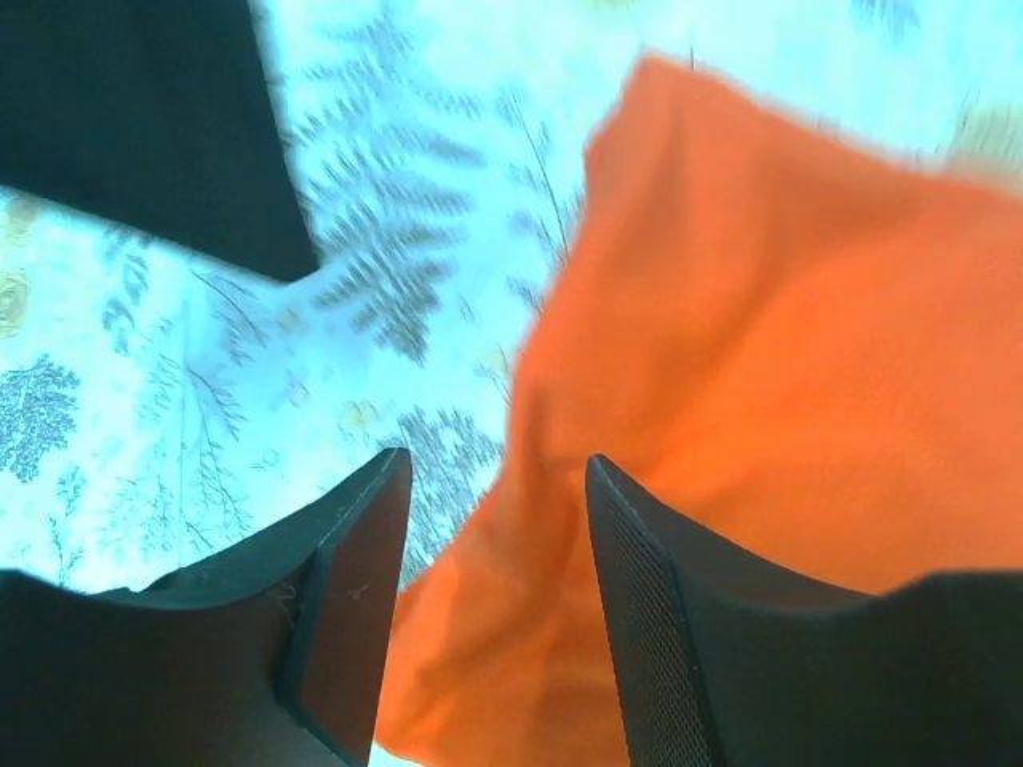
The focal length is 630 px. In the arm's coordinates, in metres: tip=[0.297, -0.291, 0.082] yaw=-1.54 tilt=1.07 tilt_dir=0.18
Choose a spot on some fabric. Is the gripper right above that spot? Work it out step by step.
Fabric: at (779, 328)
Spot straight below the gripper: (519, 469)
Offset right in the picture ~ 0.072 m
Offset up in the picture ~ 0.039 m
Picture right, in the arm's axes = (cos(yaw), sin(yaw)) = (cos(-1.54), sin(-1.54)) = (0.031, -1.000)
Picture up, in the arm's axes = (-sin(yaw), cos(yaw)) = (1.000, 0.031)
Move = offset right * picture right + offset up * picture up = 0.072 * (0.031, -1.000) + 0.039 * (1.000, 0.031) = (0.041, -0.071) m
Goal = tip + move = (0.297, -0.291) + (0.041, -0.071) = (0.338, -0.362) m
Distance to move = sqrt(0.041**2 + (-0.071)**2) = 0.082 m
Lined up (within 0.02 m)? 0.082 >= 0.02, so no
